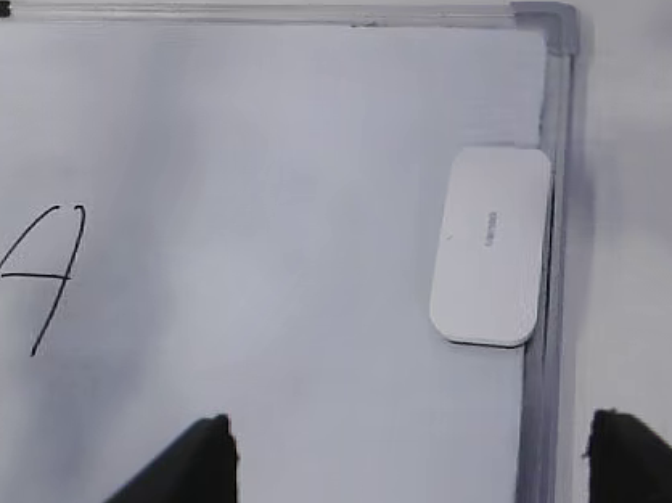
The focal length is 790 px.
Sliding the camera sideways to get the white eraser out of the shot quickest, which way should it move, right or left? Left.
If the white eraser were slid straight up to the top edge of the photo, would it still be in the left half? No.
